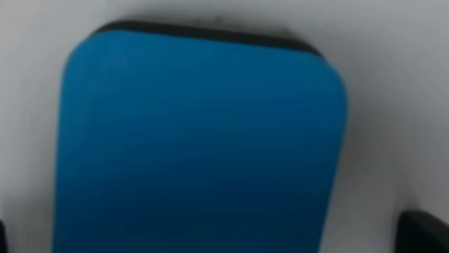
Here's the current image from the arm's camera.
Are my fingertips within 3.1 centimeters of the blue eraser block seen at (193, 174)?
yes
